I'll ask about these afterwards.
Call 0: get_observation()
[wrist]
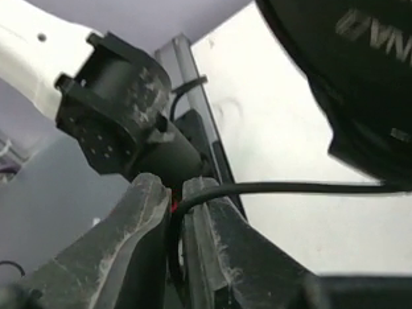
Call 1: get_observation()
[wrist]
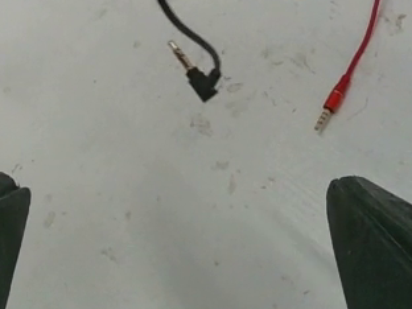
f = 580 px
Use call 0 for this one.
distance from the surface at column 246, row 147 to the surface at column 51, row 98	18.0 centimetres
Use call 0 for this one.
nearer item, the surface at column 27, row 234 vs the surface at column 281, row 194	the surface at column 281, row 194
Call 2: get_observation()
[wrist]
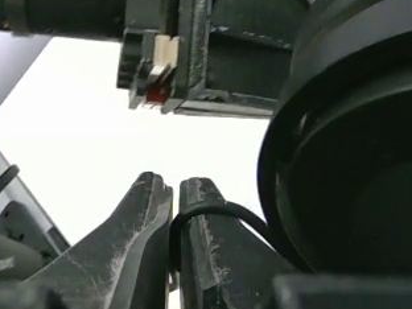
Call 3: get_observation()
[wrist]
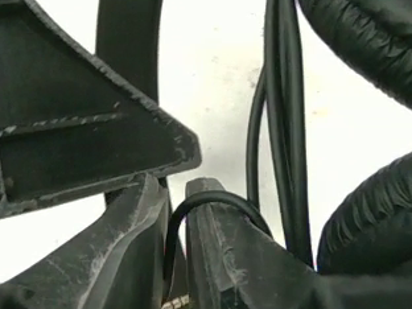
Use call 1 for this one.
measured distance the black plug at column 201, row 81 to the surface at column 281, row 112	6.4 centimetres
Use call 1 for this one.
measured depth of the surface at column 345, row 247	13.8 centimetres
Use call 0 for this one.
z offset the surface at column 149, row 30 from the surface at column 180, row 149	26.9 centimetres
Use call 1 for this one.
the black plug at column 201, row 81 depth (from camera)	38.5 centimetres
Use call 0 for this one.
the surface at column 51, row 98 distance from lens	42.5 centimetres
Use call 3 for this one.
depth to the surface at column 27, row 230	35.8 centimetres
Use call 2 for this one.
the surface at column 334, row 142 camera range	10.5 centimetres
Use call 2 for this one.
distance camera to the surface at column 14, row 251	43.3 centimetres
